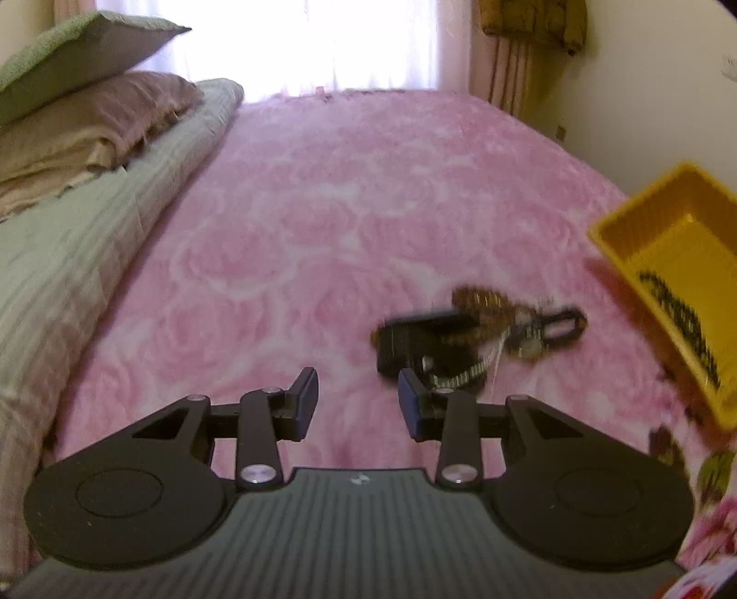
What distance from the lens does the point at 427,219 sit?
1.409 feet

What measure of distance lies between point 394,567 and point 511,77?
222.6cm

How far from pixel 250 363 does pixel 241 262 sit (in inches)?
5.65

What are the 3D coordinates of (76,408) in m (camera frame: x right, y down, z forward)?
(-0.246, 0.102, 0.208)

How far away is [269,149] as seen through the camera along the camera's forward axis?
0.680 m

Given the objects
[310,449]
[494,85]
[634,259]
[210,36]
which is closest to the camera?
[310,449]

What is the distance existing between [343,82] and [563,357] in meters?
1.866

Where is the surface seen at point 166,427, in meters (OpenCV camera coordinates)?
(-0.052, 0.037, 0.077)

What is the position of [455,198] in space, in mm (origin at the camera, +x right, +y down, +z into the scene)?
(141, -137, 481)

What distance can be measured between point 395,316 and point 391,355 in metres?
0.072

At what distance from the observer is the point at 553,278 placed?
13.10 inches

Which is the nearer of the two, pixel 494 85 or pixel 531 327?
pixel 531 327

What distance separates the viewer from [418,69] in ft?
5.298

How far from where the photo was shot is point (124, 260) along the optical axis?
0.330m

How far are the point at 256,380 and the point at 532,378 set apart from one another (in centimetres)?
21.5

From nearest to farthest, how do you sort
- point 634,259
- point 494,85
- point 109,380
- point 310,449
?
point 310,449
point 109,380
point 634,259
point 494,85

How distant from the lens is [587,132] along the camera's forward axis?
1448 millimetres

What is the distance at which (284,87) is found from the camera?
162.1 cm

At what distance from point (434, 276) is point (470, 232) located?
10.5 centimetres

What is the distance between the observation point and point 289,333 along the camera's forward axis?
282mm

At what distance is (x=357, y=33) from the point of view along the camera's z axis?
1.446 metres

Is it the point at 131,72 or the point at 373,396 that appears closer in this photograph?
the point at 373,396

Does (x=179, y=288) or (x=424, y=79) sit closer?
(x=179, y=288)
